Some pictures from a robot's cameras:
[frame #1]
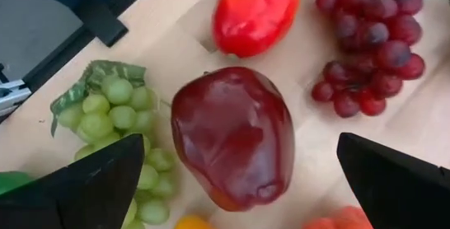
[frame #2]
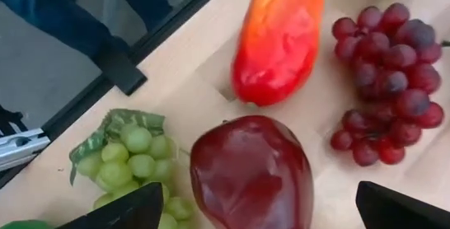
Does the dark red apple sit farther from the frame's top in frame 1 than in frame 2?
No
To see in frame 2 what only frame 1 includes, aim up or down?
Down
